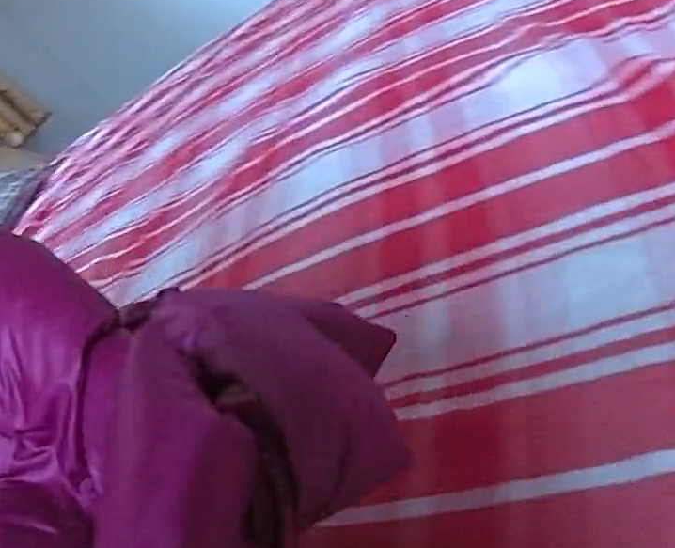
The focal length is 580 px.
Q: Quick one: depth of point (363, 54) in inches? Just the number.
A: 20.8
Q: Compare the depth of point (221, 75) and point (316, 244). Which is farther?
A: point (221, 75)
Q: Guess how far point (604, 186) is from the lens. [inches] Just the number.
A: 9.5
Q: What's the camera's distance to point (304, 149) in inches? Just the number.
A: 17.4
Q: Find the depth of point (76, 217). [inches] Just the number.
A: 31.5
